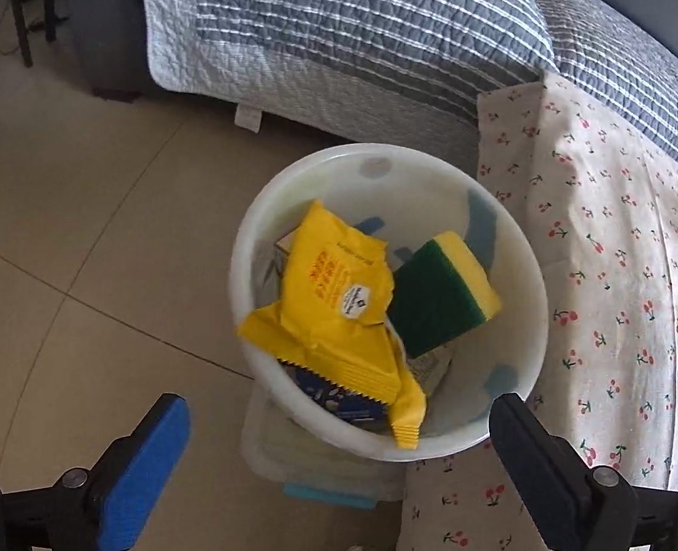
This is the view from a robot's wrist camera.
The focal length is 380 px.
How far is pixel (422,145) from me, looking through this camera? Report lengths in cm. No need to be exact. 49cm
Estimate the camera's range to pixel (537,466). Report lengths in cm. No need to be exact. 7cm
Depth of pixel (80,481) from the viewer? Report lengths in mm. 60mm
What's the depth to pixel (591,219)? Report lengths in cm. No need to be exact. 24cm
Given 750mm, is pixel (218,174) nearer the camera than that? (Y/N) Y
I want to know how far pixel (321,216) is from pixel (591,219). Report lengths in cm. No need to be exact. 20cm
